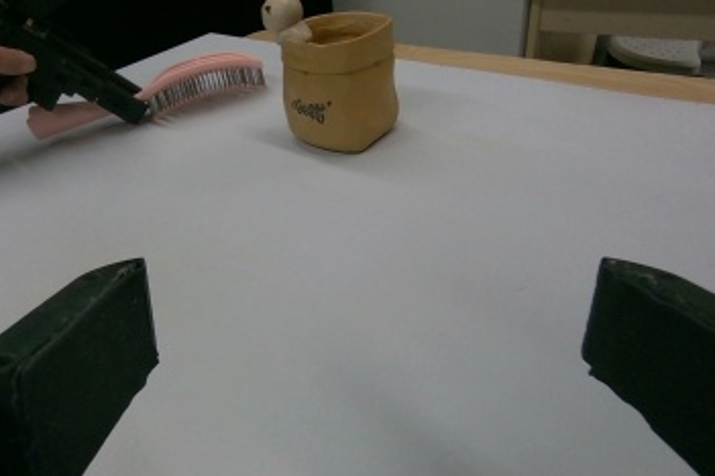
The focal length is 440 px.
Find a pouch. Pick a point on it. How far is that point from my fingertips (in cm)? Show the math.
Where the fingertips would meet: pixel (362, 269), depth ~ 11.2 cm
Pouch: pixel (341, 84), depth ~ 28.3 cm
Ahead = object depth - fingertip depth = 28.3 - 11.2 = 17.1 cm
Right of the fingertips ~ 0.0 cm
Down from the fingertips ~ -10.8 cm
Distance = sqrt(ahead**2 + right**2 + down**2) = sqrt(17.1**2 + 0.0**2 + (-10.8)**2) = 20.2 cm
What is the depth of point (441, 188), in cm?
26.9
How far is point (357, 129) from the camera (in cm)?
30.1
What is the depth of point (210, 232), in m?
0.270
